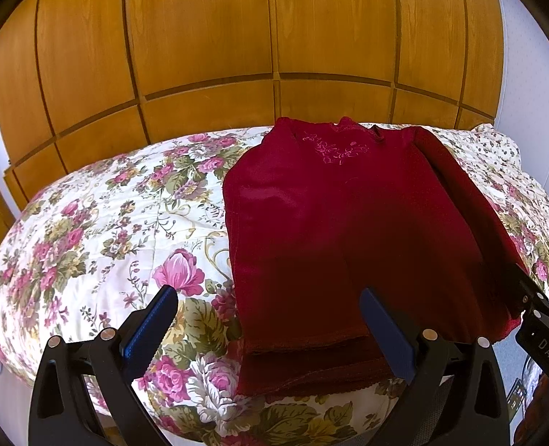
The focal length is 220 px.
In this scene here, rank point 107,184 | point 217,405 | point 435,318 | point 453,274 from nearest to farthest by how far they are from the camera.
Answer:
point 217,405 < point 435,318 < point 453,274 < point 107,184

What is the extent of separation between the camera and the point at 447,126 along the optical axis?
0.650 m

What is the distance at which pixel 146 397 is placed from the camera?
0.410 ft

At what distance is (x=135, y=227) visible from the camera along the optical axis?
0.936 ft

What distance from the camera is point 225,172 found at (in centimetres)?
37.7

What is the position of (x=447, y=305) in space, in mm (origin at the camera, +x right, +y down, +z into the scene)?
(179, 83, 167)

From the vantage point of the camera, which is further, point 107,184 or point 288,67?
point 288,67

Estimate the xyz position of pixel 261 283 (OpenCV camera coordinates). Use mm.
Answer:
(-12, 55, 198)

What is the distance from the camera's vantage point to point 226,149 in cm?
43.3

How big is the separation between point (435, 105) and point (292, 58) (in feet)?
1.863

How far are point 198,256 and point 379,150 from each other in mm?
372

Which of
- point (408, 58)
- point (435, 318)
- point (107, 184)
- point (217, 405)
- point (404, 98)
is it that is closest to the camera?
point (217, 405)

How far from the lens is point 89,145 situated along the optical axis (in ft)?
1.668

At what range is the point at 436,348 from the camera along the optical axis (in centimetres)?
5.3

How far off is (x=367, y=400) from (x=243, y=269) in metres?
0.168

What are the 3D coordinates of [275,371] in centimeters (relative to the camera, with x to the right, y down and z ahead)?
(0.2, 11.1, 14.1)

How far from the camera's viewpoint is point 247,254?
0.738 ft

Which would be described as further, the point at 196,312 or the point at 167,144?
the point at 167,144

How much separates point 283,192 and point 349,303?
0.166 meters

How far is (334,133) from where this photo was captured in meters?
0.428

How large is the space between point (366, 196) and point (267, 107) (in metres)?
0.428

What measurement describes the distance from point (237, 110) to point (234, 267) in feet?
1.644

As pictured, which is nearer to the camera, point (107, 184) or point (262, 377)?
point (262, 377)
